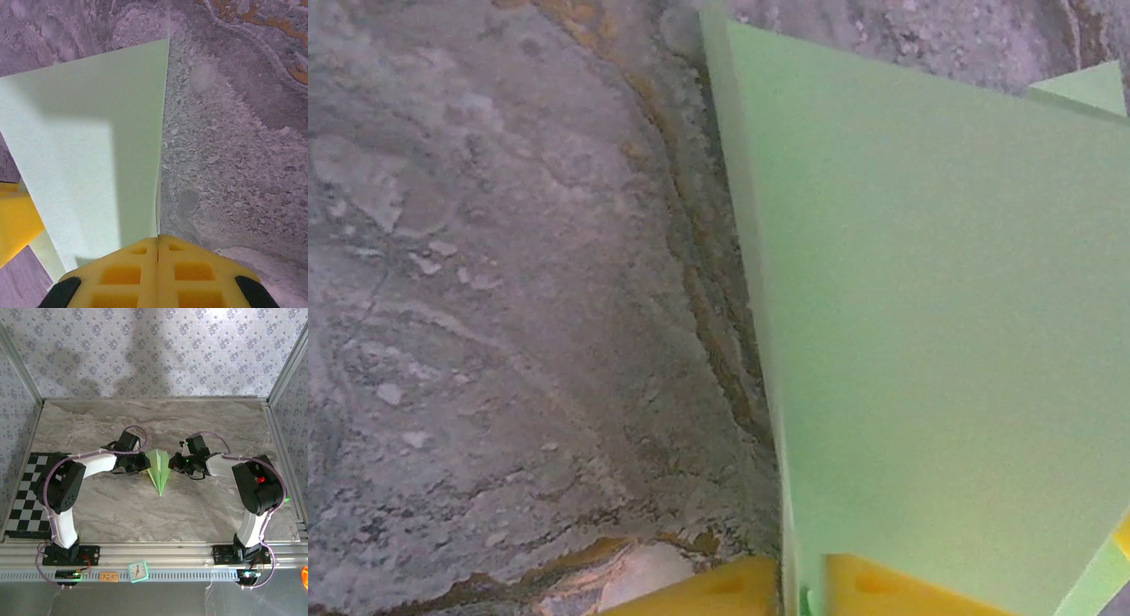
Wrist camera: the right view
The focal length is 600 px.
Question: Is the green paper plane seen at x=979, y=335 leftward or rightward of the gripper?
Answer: Going by the photo, right.

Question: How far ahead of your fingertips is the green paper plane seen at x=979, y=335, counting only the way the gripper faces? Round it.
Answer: 4 centimetres forward.

